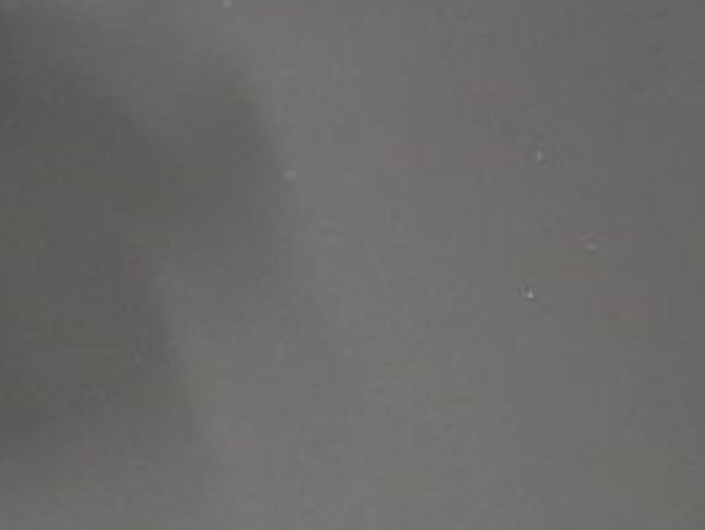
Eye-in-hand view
- pixel (287, 244) camera distance: 37.6 cm.
- viewer distance to pixel (341, 28): 37.4 cm.
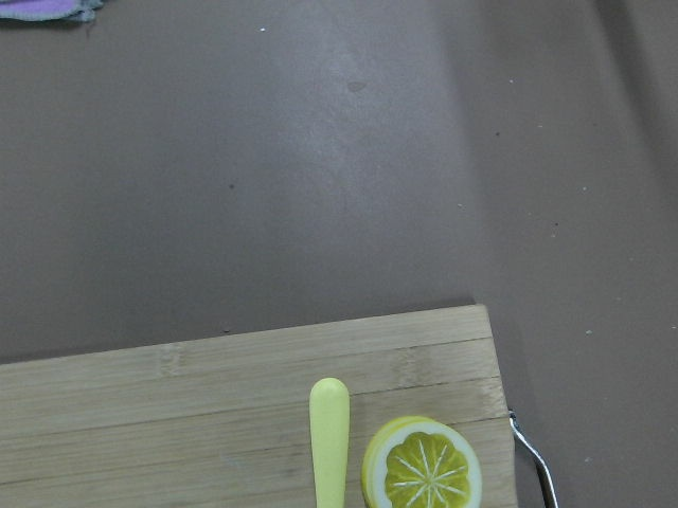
- pixel (575, 411) camera distance: 29.3 cm.
- viewer distance to pixel (57, 240): 31.3 cm.
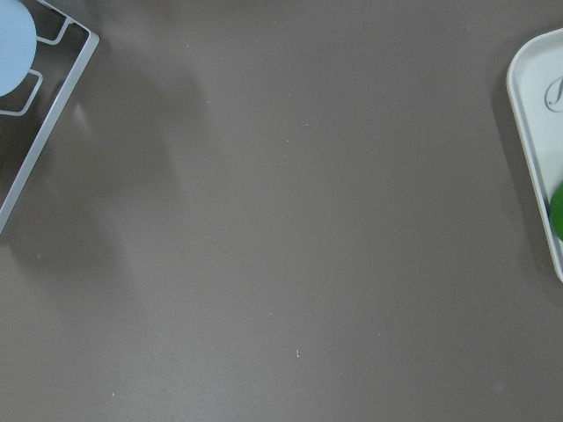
- pixel (62, 179) camera distance: 38.3 cm.
- viewer distance to pixel (515, 249): 34.6 cm.
